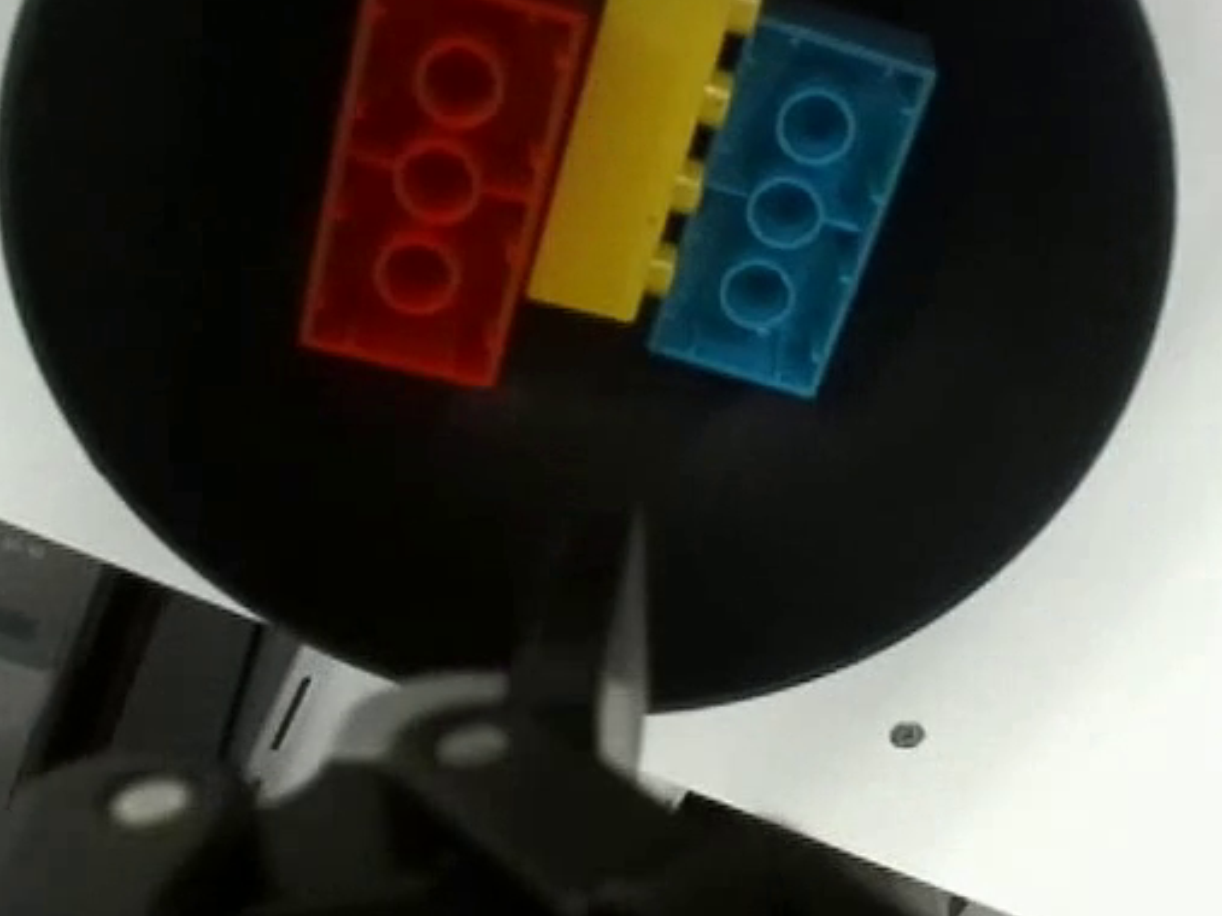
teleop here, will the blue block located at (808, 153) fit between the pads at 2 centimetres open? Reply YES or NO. NO
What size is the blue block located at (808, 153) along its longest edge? 6.6 centimetres
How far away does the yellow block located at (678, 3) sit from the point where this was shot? 27.2 centimetres
